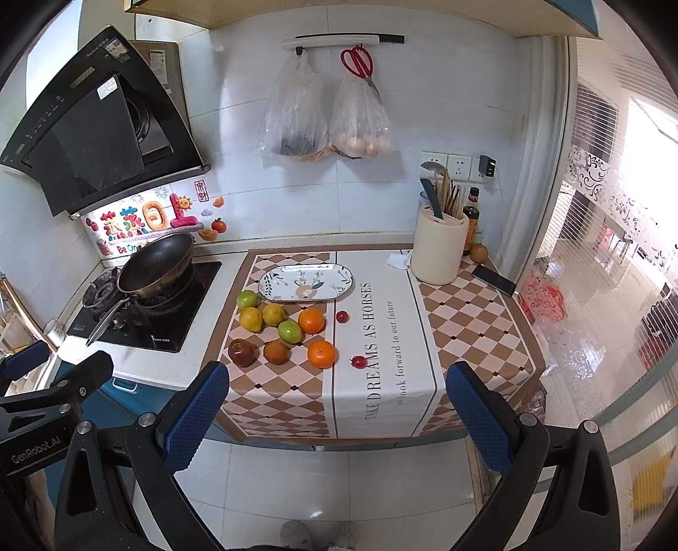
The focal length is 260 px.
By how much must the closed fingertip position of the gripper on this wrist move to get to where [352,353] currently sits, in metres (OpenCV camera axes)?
(0.036, 0.117, 0.467)

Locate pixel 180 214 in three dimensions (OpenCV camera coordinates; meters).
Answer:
(-0.592, -0.278, 0.836)

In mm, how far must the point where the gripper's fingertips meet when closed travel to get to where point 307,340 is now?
515

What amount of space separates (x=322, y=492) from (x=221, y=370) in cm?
120.1

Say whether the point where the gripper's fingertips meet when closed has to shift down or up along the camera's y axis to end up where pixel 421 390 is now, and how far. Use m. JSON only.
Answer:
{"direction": "down", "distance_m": 0.186}

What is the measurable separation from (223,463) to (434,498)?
1033mm

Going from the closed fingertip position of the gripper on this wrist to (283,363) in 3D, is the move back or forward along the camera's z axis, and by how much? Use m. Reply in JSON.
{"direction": "forward", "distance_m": 0.453}

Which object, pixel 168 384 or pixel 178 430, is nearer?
pixel 178 430

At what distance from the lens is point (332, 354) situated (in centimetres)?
56.1

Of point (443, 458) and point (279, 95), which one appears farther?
point (443, 458)

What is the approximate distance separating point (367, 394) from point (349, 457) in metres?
0.776

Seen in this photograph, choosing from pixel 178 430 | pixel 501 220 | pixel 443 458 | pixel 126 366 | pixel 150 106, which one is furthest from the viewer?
pixel 443 458

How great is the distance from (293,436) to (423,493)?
2.446ft

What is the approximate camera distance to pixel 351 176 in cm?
76.8

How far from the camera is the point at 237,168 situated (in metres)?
0.737

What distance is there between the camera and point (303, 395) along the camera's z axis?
52.3cm

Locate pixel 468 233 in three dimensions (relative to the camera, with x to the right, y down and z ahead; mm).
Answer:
(442, -183, 785)

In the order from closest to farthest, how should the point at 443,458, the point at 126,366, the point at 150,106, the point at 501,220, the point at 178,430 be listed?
1. the point at 178,430
2. the point at 150,106
3. the point at 126,366
4. the point at 501,220
5. the point at 443,458

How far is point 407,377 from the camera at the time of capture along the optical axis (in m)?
0.538

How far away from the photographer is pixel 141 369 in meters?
0.555

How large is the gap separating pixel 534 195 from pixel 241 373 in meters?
0.985

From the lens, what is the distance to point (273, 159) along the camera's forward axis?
724 mm

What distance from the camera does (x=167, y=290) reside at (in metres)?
0.668

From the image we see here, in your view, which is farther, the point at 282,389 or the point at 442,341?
the point at 442,341

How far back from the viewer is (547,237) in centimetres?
68.2

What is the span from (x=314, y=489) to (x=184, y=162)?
1.378 metres

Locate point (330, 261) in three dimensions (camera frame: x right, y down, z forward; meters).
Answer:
(-0.021, -0.089, 0.869)
